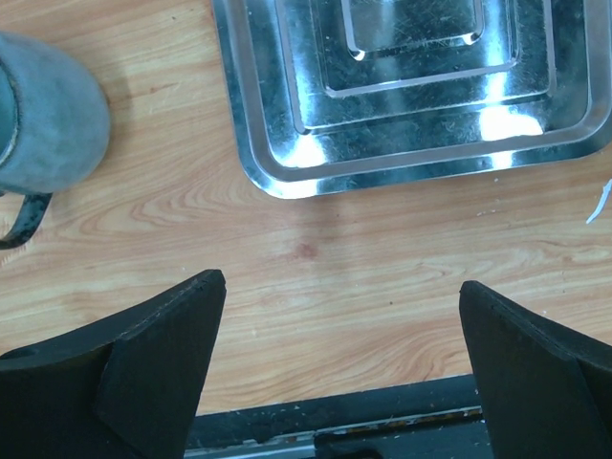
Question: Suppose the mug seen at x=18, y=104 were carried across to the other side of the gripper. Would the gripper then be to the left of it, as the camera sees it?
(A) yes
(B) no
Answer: (A)

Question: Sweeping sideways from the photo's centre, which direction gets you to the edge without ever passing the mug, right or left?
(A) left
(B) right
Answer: (B)

